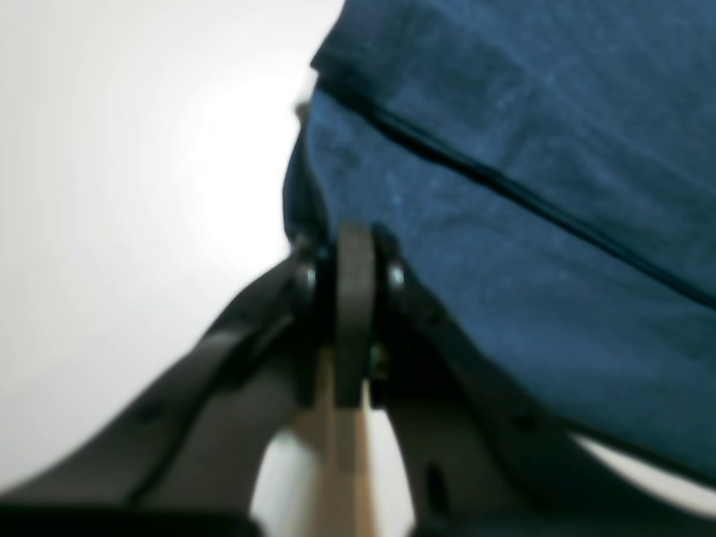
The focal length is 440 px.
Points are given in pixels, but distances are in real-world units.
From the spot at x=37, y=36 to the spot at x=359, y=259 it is 0.11 metres.
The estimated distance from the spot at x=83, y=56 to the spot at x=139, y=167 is 0.04 metres.
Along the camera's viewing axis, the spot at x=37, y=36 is 0.12 metres out.
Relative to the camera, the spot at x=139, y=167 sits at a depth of 0.12 metres.
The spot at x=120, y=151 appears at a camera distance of 0.12 metres.
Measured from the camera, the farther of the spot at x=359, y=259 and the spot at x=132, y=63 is the spot at x=132, y=63.
